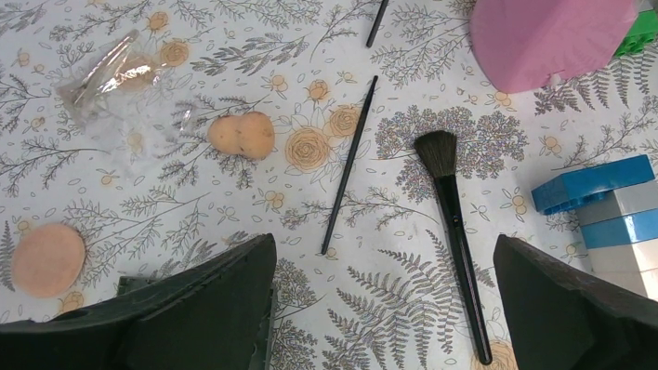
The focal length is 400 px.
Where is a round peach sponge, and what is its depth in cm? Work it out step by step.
Location: (48, 259)
Edges: (30, 294), (65, 225)
Span in the image = √((65 − 30)² + (294 − 225)²) = 77 px
True span ≈ 6.2 cm
Depth = focal length × true span / span in the image = 400 × 6.2 / 77 = 32.2 cm
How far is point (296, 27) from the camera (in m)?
0.374
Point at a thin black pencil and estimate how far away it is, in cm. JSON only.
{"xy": [348, 165], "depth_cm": 34.4}
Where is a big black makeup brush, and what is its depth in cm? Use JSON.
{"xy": [454, 219], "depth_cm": 32.5}
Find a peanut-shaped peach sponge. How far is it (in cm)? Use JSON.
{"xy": [242, 134], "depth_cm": 31.6}
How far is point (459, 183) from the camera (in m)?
0.342
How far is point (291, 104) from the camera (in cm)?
35.9
